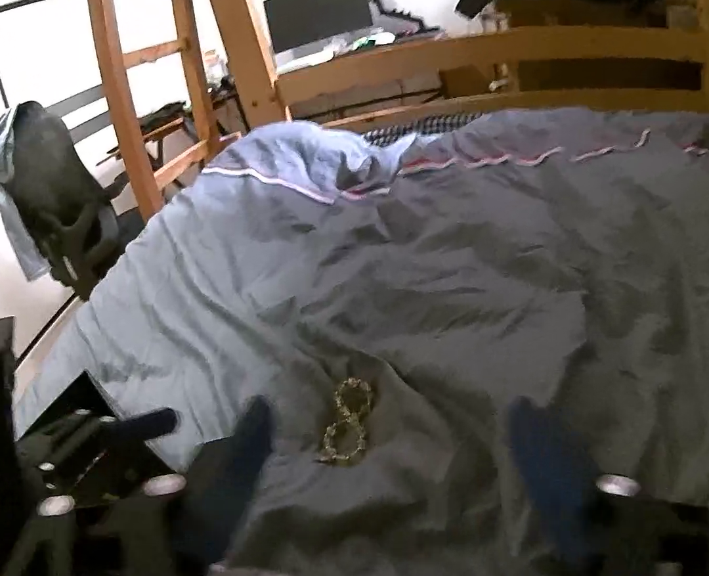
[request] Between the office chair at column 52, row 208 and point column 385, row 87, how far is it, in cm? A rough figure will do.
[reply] 163cm
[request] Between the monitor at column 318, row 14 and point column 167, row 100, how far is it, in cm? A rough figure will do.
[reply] 118cm
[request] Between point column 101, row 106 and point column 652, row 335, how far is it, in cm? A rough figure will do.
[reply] 288cm
